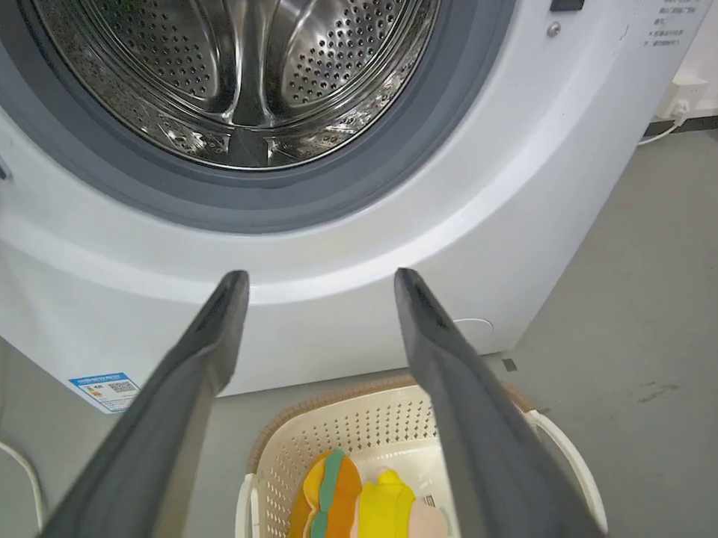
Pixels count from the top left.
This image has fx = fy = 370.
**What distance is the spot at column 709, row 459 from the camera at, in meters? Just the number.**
0.501

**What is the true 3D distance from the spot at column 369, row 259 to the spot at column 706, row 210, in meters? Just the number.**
0.887

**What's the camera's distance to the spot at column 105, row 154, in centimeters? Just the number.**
25.8

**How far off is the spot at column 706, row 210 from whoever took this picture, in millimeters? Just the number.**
833

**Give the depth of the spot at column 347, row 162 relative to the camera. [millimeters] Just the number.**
345

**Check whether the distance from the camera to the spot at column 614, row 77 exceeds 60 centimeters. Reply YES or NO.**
NO

